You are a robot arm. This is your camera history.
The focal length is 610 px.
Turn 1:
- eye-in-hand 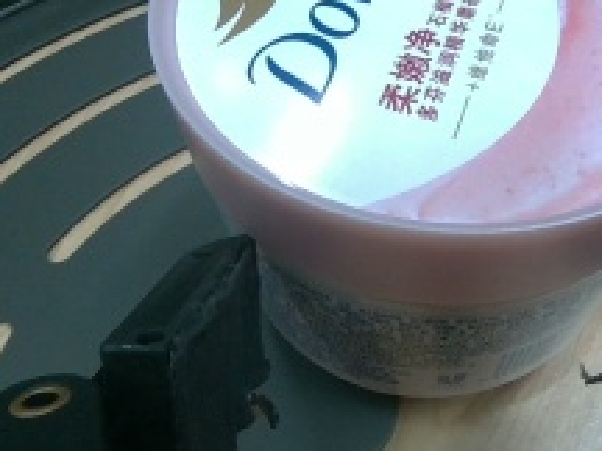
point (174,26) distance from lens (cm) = 8.9
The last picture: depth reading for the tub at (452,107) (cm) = 7.7
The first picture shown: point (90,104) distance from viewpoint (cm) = 21.8
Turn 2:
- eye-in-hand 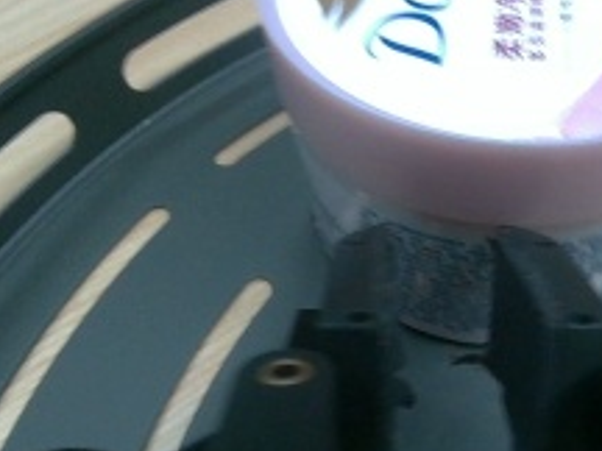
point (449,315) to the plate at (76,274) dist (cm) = 10.2
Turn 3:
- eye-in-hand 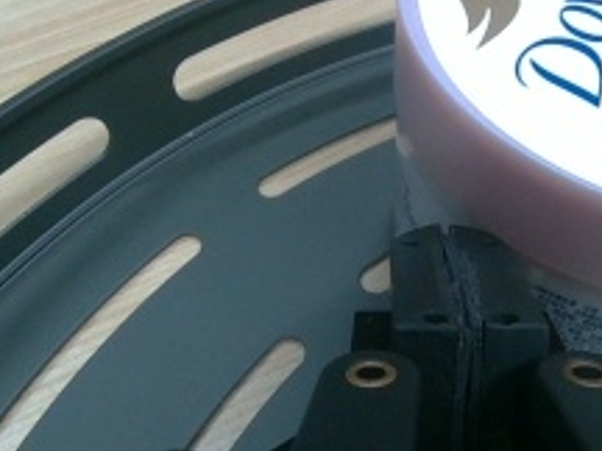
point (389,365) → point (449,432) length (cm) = 1.5
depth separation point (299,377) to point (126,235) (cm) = 2.4
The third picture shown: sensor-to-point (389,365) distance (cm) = 7.1
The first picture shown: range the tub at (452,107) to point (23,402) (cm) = 6.1
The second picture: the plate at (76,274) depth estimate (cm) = 16.9
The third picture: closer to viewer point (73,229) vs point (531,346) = point (531,346)
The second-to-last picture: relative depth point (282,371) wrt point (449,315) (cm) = -4.5
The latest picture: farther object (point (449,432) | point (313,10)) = point (313,10)
